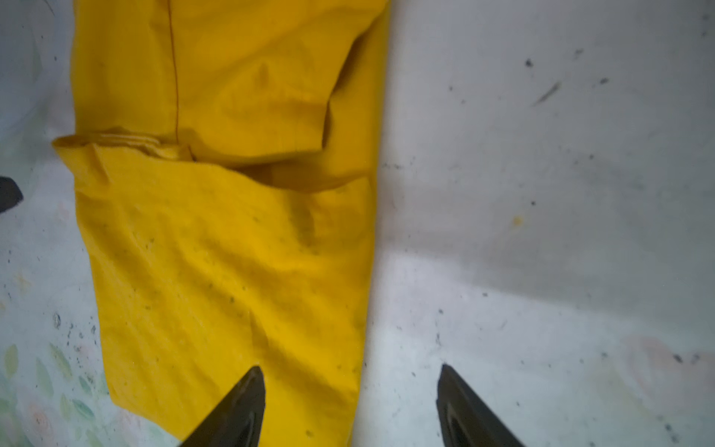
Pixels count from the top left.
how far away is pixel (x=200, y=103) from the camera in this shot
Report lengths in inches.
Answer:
5.1 in
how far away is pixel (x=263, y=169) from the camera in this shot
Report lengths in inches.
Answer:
5.3 in
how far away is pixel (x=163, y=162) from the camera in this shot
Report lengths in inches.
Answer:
5.3 in
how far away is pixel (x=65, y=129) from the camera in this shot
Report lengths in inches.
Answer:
7.8 in
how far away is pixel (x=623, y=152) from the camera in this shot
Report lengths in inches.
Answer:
3.9 in
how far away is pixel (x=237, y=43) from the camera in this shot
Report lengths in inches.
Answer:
5.0 in
